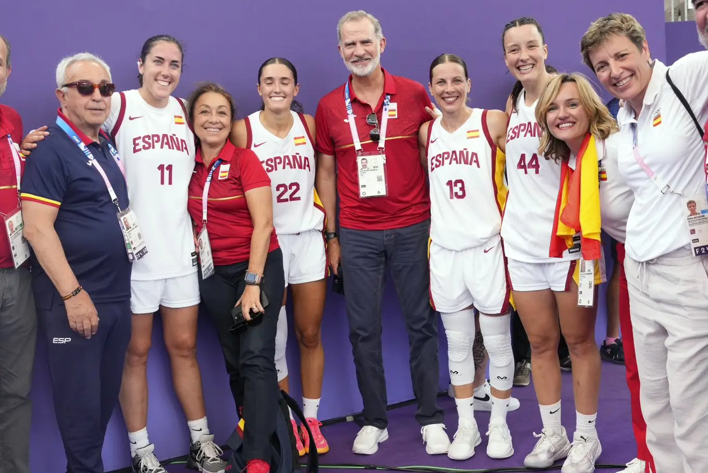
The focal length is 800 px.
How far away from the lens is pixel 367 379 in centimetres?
380

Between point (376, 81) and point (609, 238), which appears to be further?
point (609, 238)

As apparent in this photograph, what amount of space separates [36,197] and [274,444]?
4.29 feet

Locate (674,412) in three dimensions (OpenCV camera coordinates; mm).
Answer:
(1005, 553, 2431)

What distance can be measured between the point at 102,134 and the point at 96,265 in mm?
522

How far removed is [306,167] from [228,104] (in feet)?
1.60

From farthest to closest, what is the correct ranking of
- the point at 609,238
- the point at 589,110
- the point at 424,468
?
1. the point at 609,238
2. the point at 424,468
3. the point at 589,110

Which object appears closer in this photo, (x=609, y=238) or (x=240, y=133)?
(x=240, y=133)

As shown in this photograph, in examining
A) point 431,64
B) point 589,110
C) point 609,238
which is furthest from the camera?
point 609,238

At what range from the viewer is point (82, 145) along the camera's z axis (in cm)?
305

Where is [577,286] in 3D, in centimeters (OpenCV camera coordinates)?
(87, 20, 307)

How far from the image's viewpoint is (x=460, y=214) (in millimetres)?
3533

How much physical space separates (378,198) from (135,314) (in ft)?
3.92

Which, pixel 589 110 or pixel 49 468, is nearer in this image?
pixel 589 110

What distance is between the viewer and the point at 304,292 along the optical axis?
3.83 m

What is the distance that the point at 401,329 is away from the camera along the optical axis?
14.7 ft

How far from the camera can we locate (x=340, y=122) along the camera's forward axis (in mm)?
3804

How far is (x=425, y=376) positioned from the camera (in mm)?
3795

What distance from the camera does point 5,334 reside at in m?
2.99

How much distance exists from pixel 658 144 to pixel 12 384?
243cm

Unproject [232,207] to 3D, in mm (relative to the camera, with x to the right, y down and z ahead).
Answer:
(-510, -120, 3436)

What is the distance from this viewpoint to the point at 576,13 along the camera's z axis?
17.3 ft

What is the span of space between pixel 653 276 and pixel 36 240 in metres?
2.09
